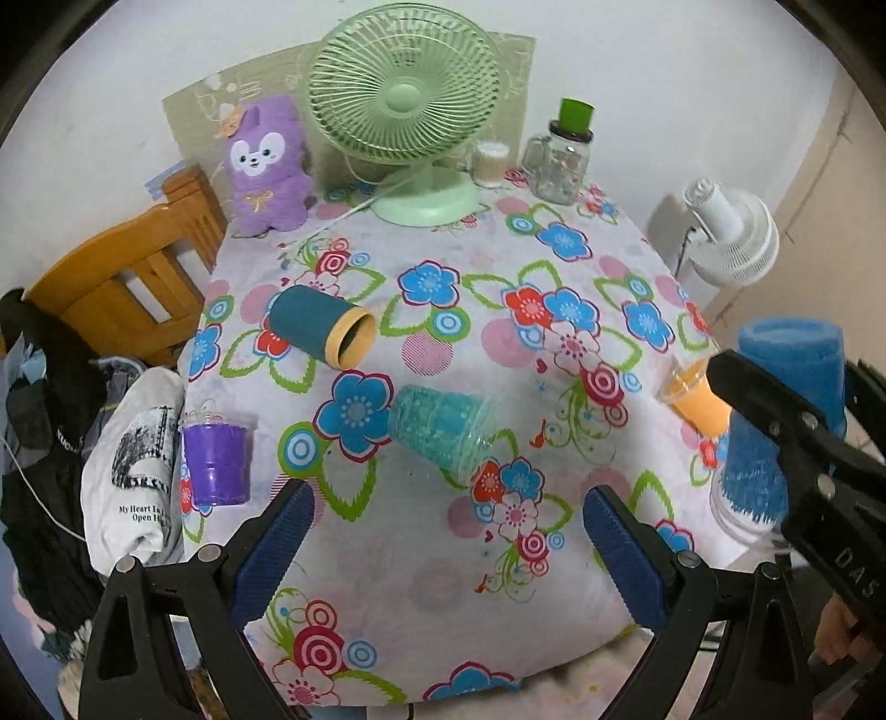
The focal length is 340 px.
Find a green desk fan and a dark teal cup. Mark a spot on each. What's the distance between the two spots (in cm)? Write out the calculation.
Green desk fan: at (405, 106), depth ≈ 25.8 cm
Dark teal cup: at (321, 326), depth ≈ 30.7 cm
Offset across the image ≈ 24.1 cm
Depth offset = 30.7 - 25.8 = 4.9 cm
Total distance = sqrt(offset across the image^2 + depth offset^2) = sqrt(24.1^2 + 4.9^2) = 24.6 cm
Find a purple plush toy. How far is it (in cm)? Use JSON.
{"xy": [266, 166], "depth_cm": 36.4}
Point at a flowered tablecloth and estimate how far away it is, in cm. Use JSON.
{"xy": [454, 582], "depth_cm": 25.7}
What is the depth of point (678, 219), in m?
0.744
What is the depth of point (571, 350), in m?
0.364
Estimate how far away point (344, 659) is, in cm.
21.7
